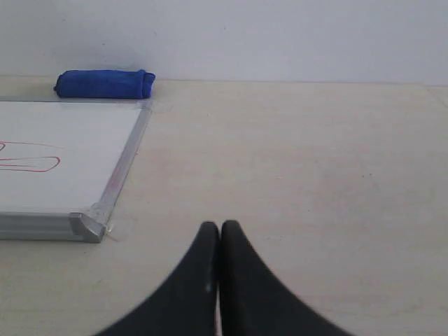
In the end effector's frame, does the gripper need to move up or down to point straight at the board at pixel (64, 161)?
down

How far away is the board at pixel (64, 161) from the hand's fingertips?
roughly 0.380 m

